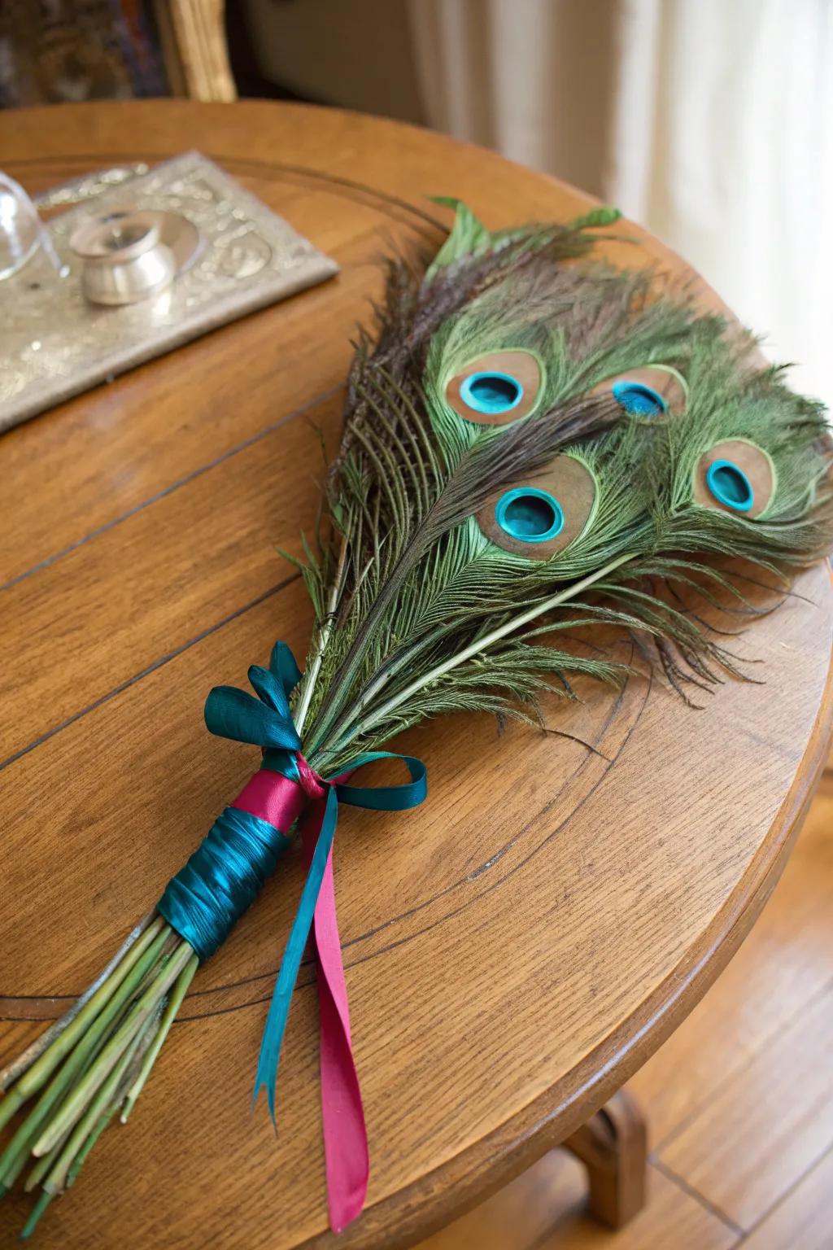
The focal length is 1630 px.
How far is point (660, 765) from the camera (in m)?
0.770
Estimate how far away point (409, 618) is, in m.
0.781
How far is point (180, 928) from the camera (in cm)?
70.4
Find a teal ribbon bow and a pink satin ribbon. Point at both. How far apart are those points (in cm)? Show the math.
Teal ribbon bow: pixel (284, 759), depth ≈ 74.5 cm
Pink satin ribbon: pixel (333, 1002), depth ≈ 69.3 cm
Difference in the image plane ≈ 10.2 cm
Depth difference = 74.5 - 69.3 = 5.2 cm
Total distance = √(difference in the image plane² + depth difference²) = √(10.2² + 5.2²) = 11.4 cm
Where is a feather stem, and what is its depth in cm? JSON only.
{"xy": [491, 639], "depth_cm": 78.0}
